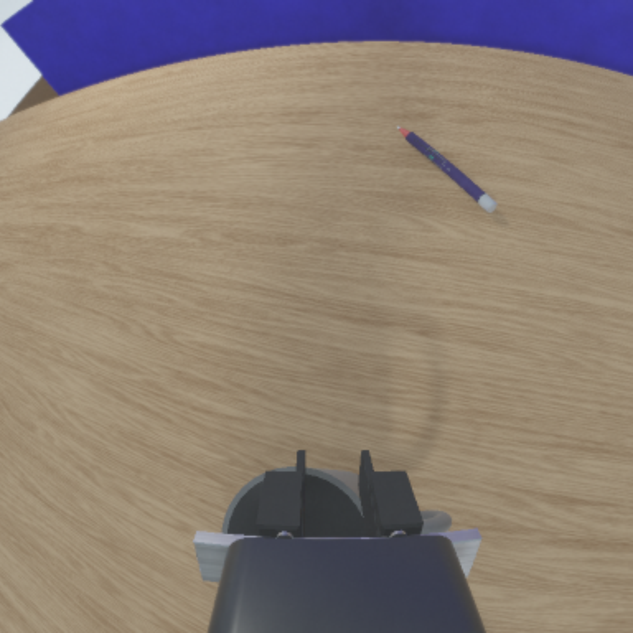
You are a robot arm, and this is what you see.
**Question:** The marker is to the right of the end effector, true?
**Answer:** Yep.

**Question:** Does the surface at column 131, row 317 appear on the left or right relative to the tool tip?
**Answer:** With respect to the fingers, the surface at column 131, row 317 is located on the left.

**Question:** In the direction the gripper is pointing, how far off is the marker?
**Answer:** Measured along the approach axis, the fingertips are short of the marker by 0.198 metres.

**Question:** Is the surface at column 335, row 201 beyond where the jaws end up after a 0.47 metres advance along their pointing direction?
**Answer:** Nope.

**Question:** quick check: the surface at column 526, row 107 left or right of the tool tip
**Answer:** Horizontally, the surface at column 526, row 107 is offset from the gripper to the right.

